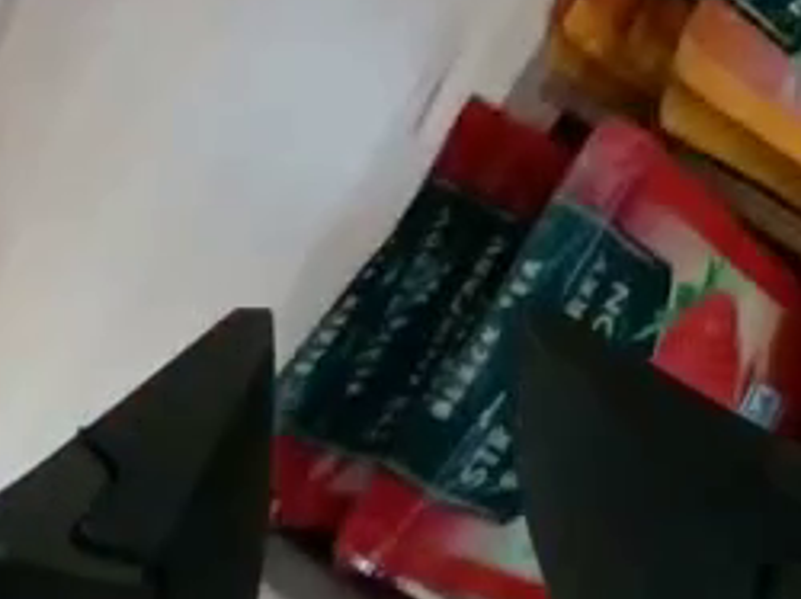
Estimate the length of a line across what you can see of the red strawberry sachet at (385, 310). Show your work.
Actual size: about 1.6 cm
Edges: (349, 286), (444, 351)
Size in pixels = sqrt((444 - 349)^2 + (351 - 286)^2) = 115 px
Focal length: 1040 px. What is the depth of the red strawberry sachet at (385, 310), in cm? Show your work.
Distance from the camera = focal length * actual size / size in pixels = 1040 * 1.6 / 115 = 14.5 cm
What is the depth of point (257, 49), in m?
0.213
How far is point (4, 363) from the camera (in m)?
0.227
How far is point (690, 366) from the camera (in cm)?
15.1
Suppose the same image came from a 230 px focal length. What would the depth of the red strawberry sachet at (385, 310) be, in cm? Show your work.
Distance from the camera = focal length * actual size / size in pixels = 230 * 1.6 / 115 = 3.2 cm
